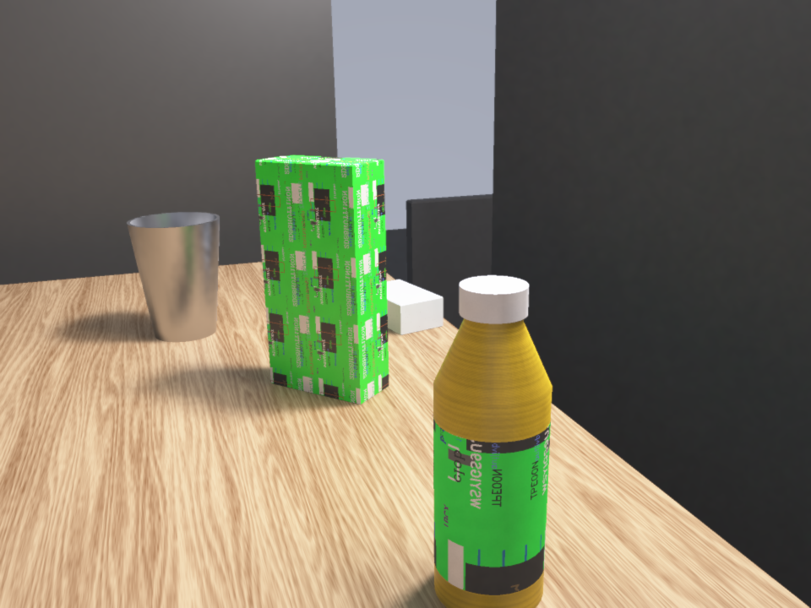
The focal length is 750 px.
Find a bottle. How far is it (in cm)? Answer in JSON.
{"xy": [491, 453], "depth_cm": 32.0}
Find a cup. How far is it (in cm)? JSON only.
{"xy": [178, 272], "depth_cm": 69.6}
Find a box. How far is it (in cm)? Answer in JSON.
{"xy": [325, 274], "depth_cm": 56.1}
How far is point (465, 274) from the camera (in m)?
1.964
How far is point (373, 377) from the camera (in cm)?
58.8
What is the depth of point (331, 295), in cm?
56.3
